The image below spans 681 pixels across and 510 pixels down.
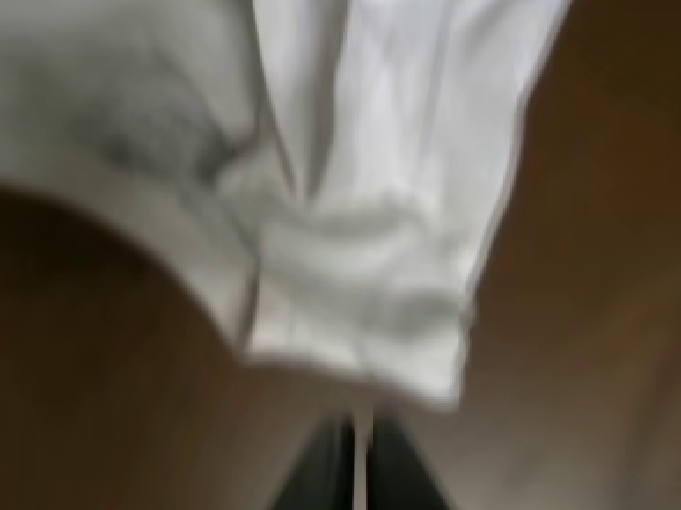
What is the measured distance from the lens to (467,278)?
0.764 ft

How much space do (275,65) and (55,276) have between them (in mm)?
118

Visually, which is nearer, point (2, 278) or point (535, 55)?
point (2, 278)

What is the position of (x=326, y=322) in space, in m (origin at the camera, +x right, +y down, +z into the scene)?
(-0.005, 0.026, 0.225)

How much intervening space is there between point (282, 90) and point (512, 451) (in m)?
0.172

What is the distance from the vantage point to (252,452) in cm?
21.9

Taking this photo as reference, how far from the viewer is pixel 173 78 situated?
0.228m

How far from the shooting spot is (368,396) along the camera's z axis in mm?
226

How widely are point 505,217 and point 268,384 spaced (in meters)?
0.118

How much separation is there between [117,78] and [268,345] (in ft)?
0.399

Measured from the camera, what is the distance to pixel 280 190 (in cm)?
22.9

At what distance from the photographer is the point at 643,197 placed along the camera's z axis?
9.67 inches

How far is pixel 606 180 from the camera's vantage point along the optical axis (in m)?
0.244

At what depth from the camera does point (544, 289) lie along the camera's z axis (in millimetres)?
237

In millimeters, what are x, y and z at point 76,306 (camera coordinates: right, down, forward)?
(-99, 20, 217)

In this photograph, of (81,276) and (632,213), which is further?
(632,213)

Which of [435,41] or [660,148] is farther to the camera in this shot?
[660,148]

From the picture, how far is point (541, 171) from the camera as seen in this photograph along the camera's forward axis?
24.2 centimetres

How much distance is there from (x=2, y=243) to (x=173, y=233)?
6.3cm

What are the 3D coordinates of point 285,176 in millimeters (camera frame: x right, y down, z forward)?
(-22, -31, 230)

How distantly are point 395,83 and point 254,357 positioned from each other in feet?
0.390
